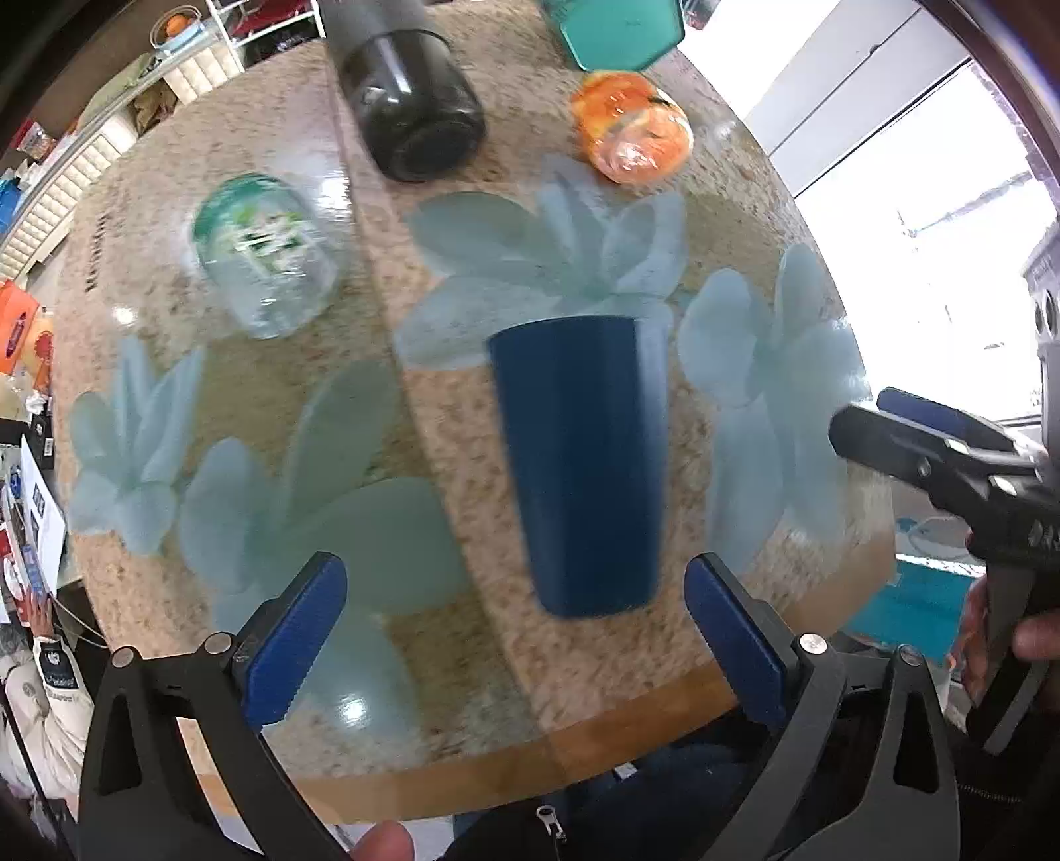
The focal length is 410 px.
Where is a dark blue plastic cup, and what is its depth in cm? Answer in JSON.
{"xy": [583, 464], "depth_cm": 14.5}
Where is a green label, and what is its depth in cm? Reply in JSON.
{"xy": [265, 254], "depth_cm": 13.5}
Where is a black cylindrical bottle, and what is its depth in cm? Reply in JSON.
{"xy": [410, 99], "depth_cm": 14.3}
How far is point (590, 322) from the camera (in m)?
0.14
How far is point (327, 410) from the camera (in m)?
0.20
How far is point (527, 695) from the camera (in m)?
0.20
